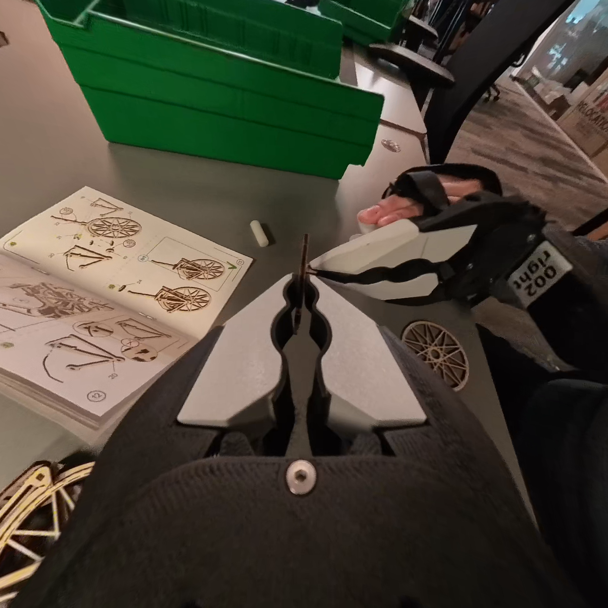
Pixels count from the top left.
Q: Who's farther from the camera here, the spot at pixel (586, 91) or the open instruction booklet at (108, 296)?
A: the spot at pixel (586, 91)
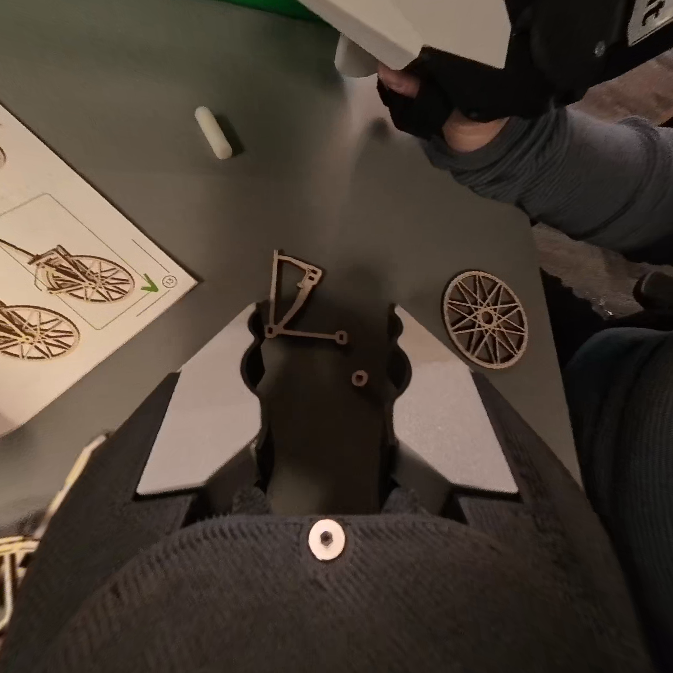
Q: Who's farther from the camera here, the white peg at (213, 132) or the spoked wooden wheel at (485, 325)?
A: the spoked wooden wheel
